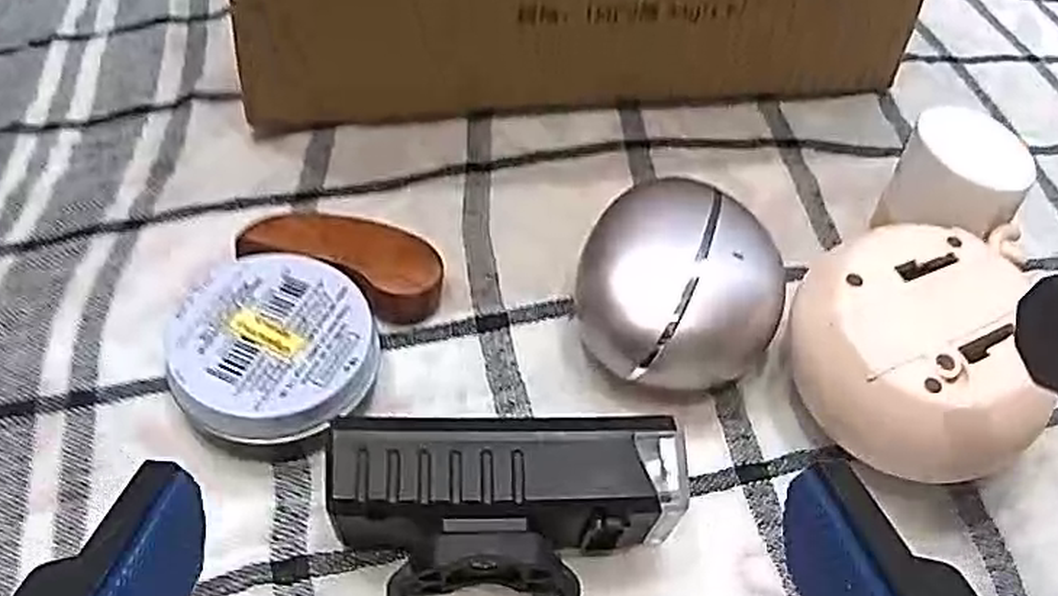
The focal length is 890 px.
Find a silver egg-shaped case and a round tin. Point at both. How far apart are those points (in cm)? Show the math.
Silver egg-shaped case: pixel (679, 305), depth: about 19.7 cm
Round tin: pixel (273, 348), depth: about 19.3 cm
Offset in the image plane: about 9.1 cm
Depth offset = 19.7 - 19.3 = 0.4 cm
Distance = sqrt(offset in the image plane^2 + depth offset^2) = sqrt(9.1^2 + 0.4^2) = 9.1 cm
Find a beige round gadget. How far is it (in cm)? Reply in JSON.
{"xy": [912, 353], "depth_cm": 18.1}
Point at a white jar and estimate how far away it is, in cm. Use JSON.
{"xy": [955, 163], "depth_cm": 22.0}
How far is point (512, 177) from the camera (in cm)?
26.6
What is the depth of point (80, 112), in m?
0.280
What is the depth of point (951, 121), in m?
0.234
